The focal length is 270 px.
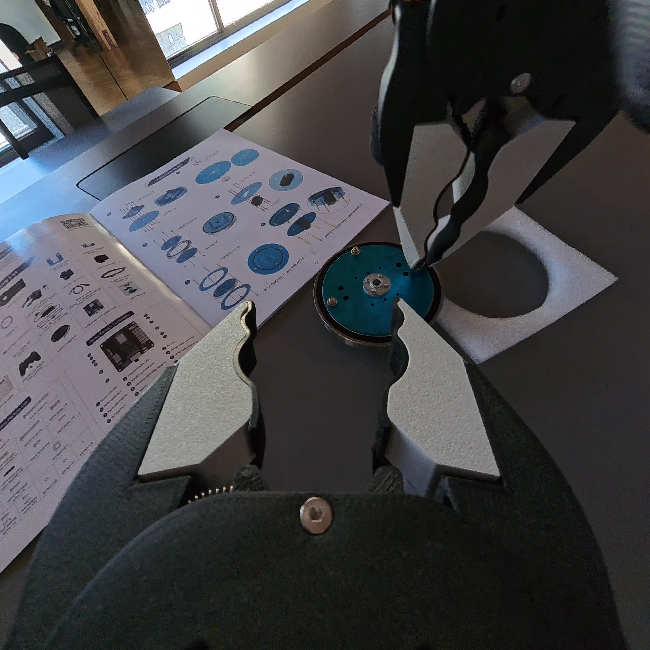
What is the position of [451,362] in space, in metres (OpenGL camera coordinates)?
(0.042, -0.013, -0.090)

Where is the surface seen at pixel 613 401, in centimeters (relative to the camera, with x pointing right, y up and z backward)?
(18.2, -4.8, -17.2)

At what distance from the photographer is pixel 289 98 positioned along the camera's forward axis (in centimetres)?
41.4

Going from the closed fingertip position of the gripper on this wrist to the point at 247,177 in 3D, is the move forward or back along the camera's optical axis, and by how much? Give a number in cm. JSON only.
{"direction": "forward", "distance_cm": 17.6}

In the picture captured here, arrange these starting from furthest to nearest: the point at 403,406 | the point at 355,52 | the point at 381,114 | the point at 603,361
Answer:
the point at 355,52, the point at 603,361, the point at 381,114, the point at 403,406

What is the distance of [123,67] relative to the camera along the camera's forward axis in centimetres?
208.6

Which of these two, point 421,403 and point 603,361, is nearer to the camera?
point 421,403

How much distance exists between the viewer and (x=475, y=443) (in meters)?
0.07

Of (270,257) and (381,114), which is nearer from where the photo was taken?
(381,114)

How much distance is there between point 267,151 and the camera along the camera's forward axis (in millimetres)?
351

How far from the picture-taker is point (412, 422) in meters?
0.07

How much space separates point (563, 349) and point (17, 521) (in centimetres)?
37.6

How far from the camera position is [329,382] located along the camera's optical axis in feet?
0.65

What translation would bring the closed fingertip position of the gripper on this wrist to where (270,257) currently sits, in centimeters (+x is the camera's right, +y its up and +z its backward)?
(-5.2, 5.0, -10.9)

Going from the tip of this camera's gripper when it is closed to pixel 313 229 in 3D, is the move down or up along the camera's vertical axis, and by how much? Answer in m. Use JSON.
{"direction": "up", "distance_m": 0.082}

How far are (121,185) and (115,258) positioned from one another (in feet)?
0.48

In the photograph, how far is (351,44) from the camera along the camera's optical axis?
48.5 centimetres

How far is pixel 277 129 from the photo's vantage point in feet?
1.23

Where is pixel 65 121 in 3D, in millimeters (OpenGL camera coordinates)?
(-1427, 1121, -1501)

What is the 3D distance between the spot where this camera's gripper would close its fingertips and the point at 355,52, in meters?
0.55

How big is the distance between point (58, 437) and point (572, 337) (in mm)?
369

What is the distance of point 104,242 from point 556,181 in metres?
0.47

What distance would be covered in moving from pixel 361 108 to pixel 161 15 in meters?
3.88

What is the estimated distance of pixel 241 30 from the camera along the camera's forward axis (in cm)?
316.9

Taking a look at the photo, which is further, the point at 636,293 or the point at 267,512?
the point at 636,293

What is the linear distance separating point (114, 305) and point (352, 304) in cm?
20.5

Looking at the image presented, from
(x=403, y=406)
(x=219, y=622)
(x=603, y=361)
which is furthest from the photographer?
(x=603, y=361)
